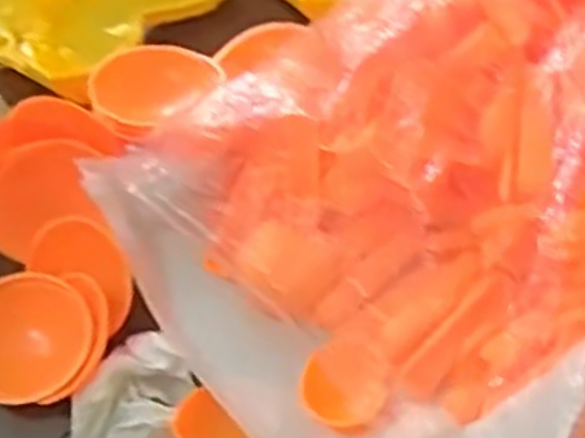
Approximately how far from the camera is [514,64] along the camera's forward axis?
0.381 meters

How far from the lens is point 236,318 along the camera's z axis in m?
0.397

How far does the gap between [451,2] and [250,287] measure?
15.2 centimetres

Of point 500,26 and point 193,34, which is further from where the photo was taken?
point 193,34

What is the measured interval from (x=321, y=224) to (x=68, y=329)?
114 millimetres

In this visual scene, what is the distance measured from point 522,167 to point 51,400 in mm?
214

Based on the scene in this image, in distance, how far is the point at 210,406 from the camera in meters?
0.370

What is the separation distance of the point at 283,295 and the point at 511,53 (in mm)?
146

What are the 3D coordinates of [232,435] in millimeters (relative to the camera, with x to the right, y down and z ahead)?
(-23, 87, 366)

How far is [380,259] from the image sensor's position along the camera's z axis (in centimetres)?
39.4

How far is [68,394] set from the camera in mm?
388

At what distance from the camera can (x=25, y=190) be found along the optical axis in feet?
1.393

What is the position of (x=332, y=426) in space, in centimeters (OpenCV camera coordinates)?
(1.7, 8.5, 36.7)

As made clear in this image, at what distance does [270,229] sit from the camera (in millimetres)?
407

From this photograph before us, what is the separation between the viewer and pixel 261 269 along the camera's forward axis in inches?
15.91

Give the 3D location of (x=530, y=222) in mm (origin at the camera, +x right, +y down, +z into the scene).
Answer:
(95, 1, 349)

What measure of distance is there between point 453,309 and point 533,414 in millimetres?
67

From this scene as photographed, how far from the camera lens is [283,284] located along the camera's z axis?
0.401 m

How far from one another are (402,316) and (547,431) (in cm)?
8.9
